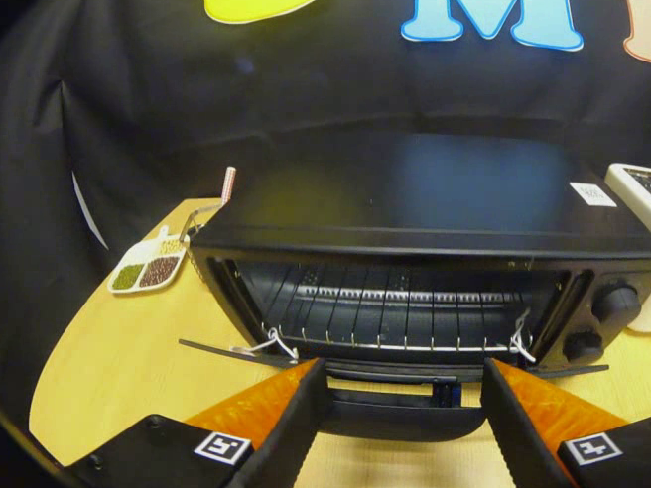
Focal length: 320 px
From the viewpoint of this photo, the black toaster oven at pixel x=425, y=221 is one hundred eighty-one millimetres away.
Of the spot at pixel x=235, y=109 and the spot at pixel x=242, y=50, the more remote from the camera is the spot at pixel x=235, y=109.
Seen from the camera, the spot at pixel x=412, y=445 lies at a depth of two hundred fourteen millimetres.
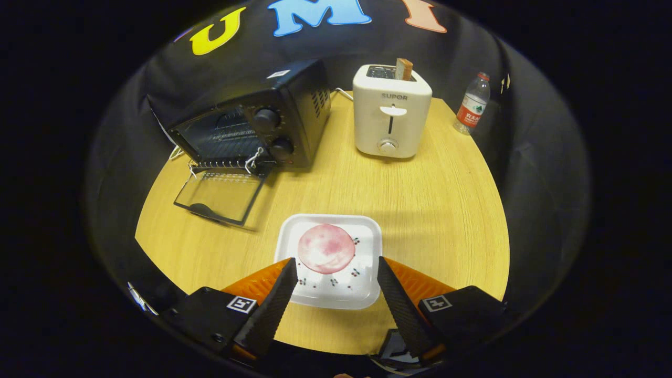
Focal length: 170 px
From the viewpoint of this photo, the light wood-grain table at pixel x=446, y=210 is two hundred fifty-four millimetres away.
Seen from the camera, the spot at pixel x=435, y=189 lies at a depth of two hundred eighty millimetres.
